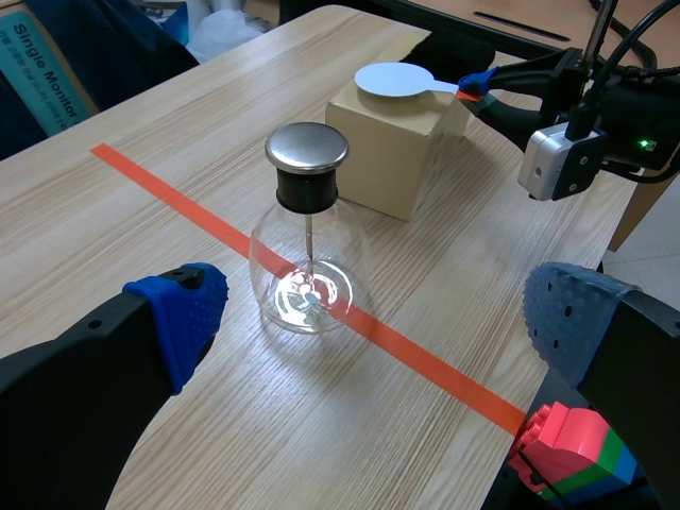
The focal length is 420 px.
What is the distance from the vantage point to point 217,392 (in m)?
0.309

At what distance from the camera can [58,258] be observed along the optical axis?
15.19 inches

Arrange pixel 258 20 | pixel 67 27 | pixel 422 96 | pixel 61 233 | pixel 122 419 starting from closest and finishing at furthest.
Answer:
pixel 122 419
pixel 422 96
pixel 61 233
pixel 67 27
pixel 258 20

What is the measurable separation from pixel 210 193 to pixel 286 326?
193mm

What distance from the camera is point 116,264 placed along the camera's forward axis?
382 mm

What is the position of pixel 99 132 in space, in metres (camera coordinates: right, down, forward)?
(-0.300, -0.163, 0.511)

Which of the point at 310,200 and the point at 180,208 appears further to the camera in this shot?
the point at 180,208

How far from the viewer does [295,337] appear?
339mm

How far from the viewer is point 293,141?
0.805ft

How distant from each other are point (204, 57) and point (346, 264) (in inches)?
79.12

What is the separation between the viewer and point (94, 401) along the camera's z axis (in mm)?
73

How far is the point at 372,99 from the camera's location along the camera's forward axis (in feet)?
1.206

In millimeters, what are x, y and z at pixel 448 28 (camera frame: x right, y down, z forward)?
(186, -415, 729)

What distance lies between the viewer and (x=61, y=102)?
55.7cm

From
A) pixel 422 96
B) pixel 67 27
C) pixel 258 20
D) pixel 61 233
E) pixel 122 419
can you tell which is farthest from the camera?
pixel 258 20

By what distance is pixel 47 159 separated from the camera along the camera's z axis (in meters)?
0.475

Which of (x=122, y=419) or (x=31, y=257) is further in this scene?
(x=31, y=257)

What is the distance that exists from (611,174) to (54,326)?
57.9cm

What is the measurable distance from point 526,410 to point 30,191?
1.712 ft

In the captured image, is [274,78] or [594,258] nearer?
[594,258]

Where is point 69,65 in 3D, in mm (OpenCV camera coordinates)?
(-355, -258, 537)

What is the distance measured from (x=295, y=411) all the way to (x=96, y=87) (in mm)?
529

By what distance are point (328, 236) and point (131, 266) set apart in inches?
8.25
